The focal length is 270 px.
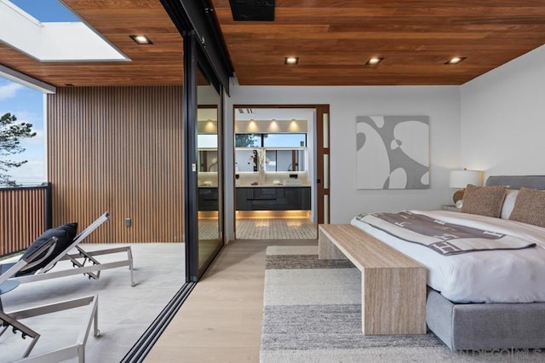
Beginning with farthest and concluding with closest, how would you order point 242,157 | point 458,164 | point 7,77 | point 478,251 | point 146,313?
point 242,157 → point 458,164 → point 7,77 → point 146,313 → point 478,251

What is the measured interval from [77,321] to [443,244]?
270cm

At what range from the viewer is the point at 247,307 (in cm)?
221

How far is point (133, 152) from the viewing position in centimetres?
449

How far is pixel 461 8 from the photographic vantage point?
253 cm

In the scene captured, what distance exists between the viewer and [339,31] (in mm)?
2920

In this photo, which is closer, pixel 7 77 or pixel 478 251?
pixel 478 251

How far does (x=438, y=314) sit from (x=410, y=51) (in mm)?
3073

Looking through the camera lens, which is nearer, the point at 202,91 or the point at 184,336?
the point at 184,336

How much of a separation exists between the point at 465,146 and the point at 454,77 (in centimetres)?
114

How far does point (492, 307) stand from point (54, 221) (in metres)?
5.57

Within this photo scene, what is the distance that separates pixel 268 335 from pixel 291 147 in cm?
590

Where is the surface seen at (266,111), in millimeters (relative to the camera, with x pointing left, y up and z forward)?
(131, 1668, 6516)

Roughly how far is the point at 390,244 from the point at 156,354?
6.16 ft

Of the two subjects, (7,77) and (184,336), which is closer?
(184,336)

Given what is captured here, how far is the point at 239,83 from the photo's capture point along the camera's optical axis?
15.2ft

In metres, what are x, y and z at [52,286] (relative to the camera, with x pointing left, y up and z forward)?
(2.21, -1.06, 2.75)

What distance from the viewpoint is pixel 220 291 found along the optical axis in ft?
8.25

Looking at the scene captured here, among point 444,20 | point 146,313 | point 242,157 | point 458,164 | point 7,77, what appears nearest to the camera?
point 146,313

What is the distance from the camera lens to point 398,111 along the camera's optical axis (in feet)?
15.5

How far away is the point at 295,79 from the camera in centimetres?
439

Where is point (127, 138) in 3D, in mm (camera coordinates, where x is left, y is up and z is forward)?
(2374, 703, 4488)

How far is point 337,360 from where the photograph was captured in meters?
1.53
